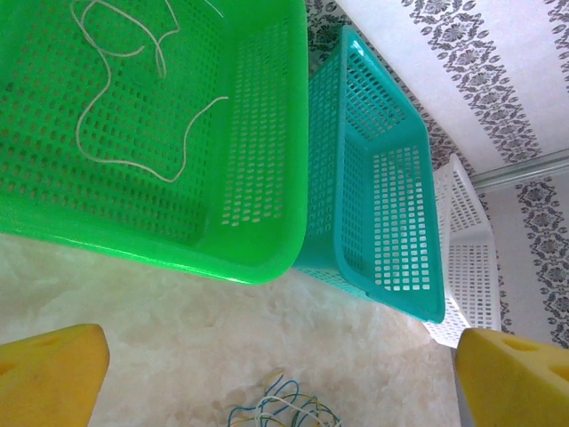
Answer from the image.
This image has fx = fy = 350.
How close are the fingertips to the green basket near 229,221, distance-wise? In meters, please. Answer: approx. 0.246m
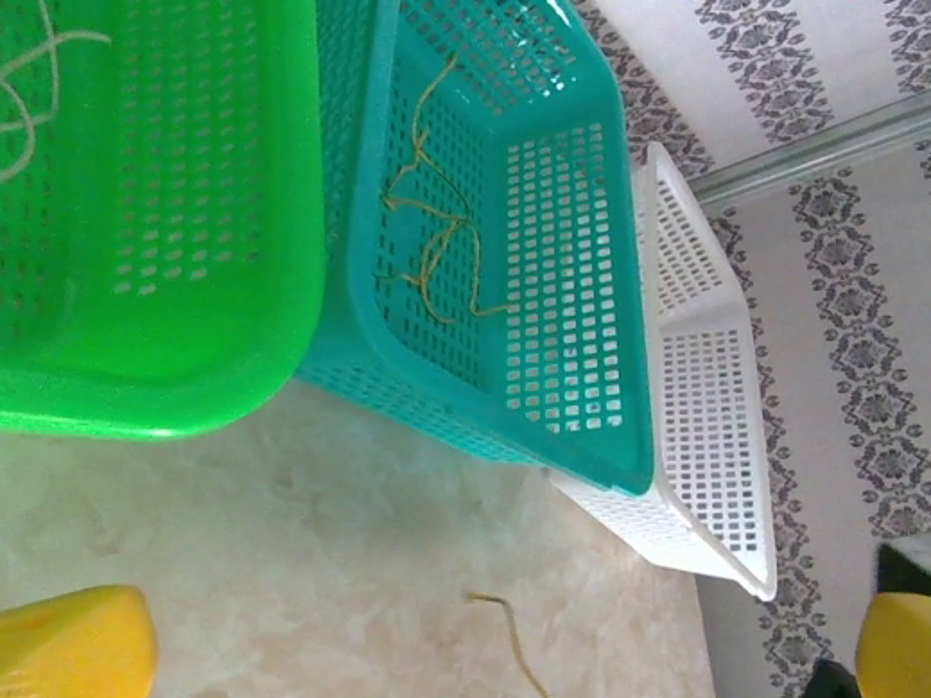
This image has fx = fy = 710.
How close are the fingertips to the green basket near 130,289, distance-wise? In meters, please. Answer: approx. 0.222m
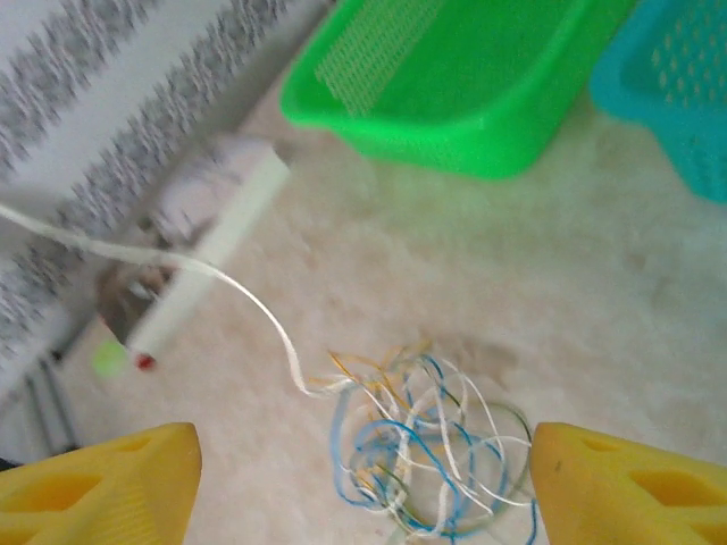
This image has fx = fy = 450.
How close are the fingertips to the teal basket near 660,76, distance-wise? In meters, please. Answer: approx. 0.251m
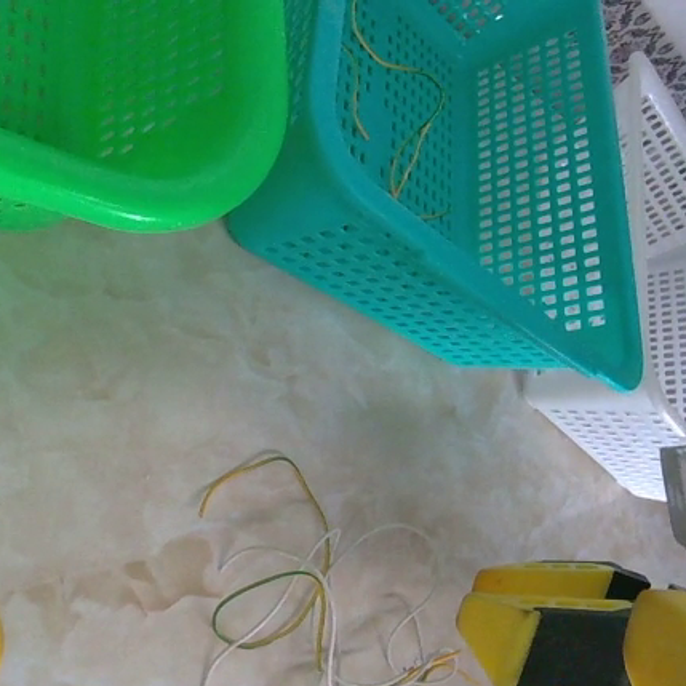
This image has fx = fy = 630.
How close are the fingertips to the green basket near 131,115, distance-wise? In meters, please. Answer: approx. 0.214m
